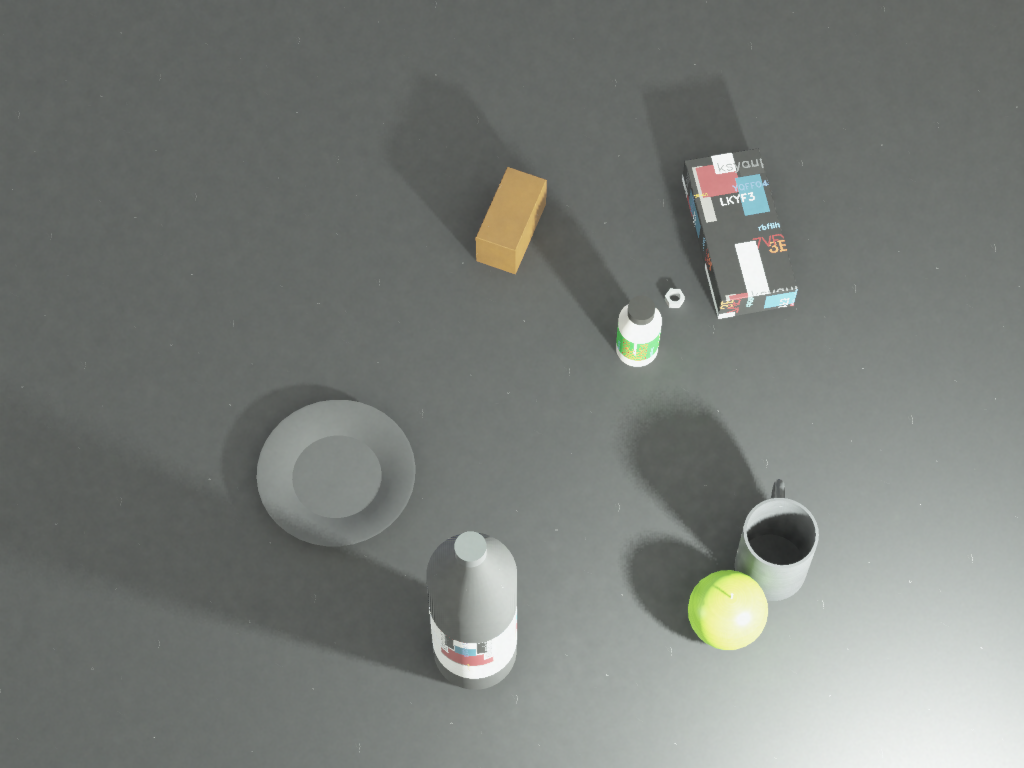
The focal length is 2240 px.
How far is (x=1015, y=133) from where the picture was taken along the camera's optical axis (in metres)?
2.635

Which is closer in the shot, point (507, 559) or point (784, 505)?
point (507, 559)

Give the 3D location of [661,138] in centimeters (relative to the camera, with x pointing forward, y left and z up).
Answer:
(263.2, -17.6, 28.9)

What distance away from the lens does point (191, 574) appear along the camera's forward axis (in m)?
2.404

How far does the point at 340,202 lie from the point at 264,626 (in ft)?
1.706

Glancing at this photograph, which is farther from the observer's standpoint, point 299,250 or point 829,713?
point 299,250

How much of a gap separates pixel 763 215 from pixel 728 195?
4.7 cm

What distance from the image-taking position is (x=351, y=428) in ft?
8.095

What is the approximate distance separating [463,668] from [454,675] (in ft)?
0.126

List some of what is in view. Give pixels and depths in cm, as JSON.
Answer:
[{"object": "bottle", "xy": [473, 609], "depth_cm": 213.3}, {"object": "plate", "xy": [336, 473], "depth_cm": 244.9}]

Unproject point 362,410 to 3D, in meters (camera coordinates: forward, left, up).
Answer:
(2.468, 0.165, -0.029)

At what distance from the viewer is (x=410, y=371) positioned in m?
2.505

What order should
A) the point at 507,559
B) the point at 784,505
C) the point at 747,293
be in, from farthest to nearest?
the point at 747,293 > the point at 784,505 > the point at 507,559

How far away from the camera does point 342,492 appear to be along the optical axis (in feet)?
8.005

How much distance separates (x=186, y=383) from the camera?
2499 millimetres

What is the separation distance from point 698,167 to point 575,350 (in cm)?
25.9

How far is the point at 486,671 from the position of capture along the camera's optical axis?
2.299 m

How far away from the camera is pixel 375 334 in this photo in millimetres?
2525
